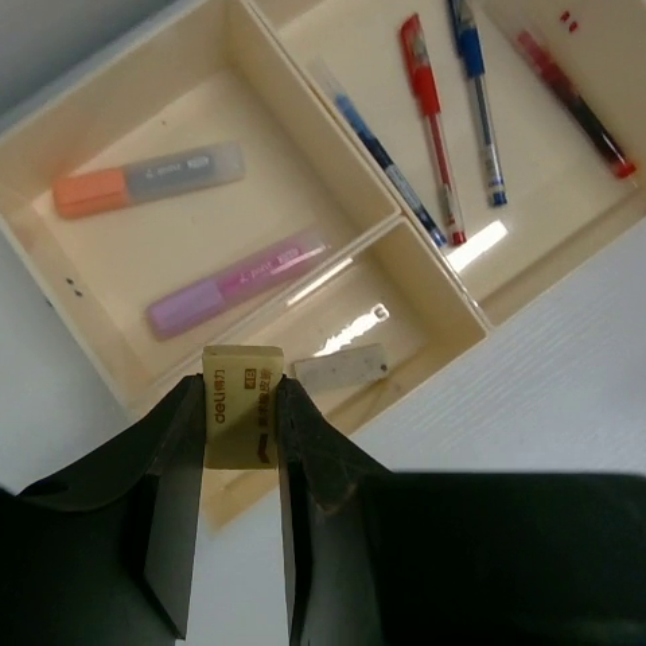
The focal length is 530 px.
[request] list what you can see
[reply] gripper, erasers, highlighters, pens, divided tray, white surface
[request] What's nearer the camera in this picture, the grey eraser at (x=338, y=368) or the tan eraser block at (x=245, y=424)? Answer in a sentence.
[reply] The tan eraser block sits closer.
[request] Would a 5 cm slot accommodate the purple marker at (x=237, y=281) widthwise? Write 1 for yes and 0 for no.
[reply] 1
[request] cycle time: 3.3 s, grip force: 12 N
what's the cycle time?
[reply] The cycle time is 3.3 s.
[request] Check the length of the purple marker at (x=237, y=281). In centimetres, please. Tell me briefly.
[reply] close to 11.5 cm
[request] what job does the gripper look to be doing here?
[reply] It looks to be sorting stationery into or out of a divided tray.
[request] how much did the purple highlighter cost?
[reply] can't tell from the photo
